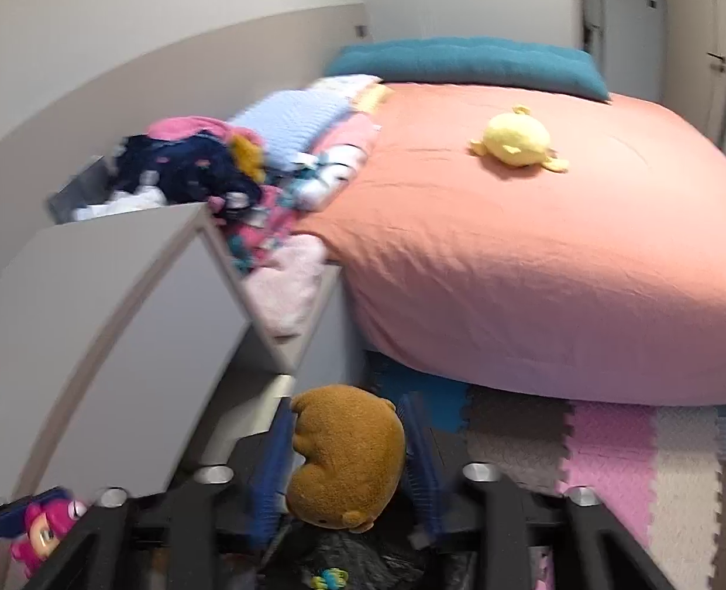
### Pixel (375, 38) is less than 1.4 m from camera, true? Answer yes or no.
No.

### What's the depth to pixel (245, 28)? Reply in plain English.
Pixel (245, 28) has a depth from the camera of 0.991 m.

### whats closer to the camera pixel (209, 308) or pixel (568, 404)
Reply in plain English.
Between pixel (209, 308) and pixel (568, 404), the lens is nearest to pixel (209, 308).

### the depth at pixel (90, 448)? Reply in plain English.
In this image, the depth of pixel (90, 448) is roughly 0.218 m.

